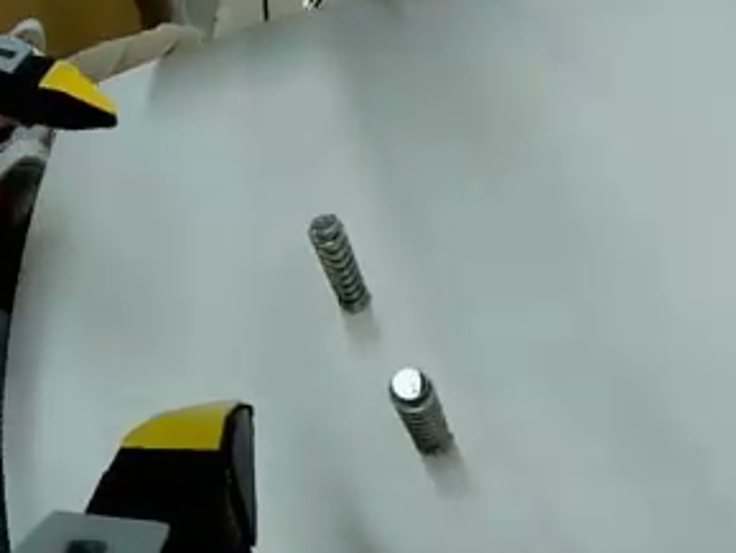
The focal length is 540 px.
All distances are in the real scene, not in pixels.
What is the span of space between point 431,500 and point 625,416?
0.294 feet

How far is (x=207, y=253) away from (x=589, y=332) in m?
0.216

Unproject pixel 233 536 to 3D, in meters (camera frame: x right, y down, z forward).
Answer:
(-0.027, 0.045, 0.085)

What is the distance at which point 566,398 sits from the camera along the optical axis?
220 mm

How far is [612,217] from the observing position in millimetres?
271

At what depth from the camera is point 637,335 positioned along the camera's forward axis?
8.99 inches

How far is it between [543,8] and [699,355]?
0.350 metres

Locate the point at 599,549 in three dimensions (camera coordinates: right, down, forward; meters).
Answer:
(0.080, 0.111, 0.179)

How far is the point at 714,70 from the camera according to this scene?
0.334 meters

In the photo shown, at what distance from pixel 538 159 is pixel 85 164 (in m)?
0.355

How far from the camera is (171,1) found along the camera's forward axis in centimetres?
208.0

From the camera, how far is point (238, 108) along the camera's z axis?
399 millimetres

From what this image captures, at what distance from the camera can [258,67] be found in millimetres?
432

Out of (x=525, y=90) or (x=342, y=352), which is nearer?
(x=342, y=352)

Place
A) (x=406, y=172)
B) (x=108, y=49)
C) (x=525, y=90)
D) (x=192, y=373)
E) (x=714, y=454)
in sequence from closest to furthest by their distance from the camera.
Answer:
(x=714, y=454), (x=192, y=373), (x=406, y=172), (x=525, y=90), (x=108, y=49)

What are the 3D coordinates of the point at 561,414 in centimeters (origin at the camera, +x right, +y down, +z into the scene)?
(7.9, 6.1, 21.7)

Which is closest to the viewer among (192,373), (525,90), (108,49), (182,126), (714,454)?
(714,454)

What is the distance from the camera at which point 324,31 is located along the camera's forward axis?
451 mm

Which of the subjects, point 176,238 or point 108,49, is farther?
point 108,49

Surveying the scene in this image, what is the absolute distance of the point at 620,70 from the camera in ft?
1.151

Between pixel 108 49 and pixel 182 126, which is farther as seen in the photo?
pixel 108 49

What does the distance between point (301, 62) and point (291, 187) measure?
0.151m

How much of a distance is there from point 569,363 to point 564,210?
0.312ft
